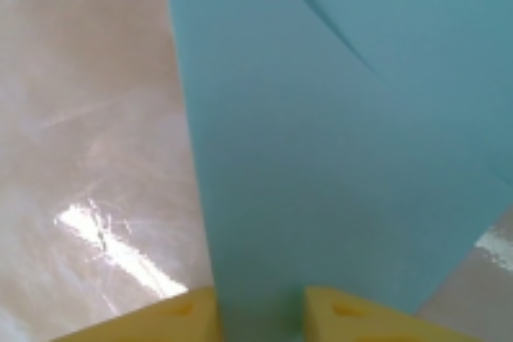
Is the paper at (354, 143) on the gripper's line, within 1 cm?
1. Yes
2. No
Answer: 2
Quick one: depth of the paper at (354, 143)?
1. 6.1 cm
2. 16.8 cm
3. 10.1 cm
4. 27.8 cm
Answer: 3
